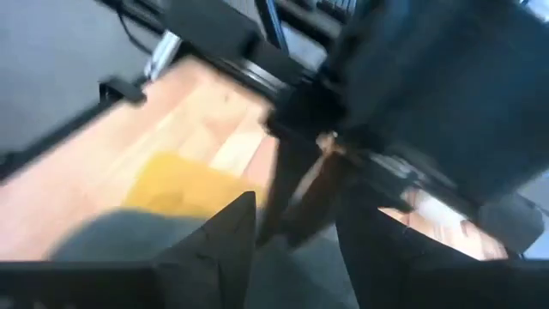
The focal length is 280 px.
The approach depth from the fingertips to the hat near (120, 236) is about 0.139 meters.
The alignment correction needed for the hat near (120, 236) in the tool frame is 0.167 meters left and 0.120 meters down.
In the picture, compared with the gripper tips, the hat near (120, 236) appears lower.
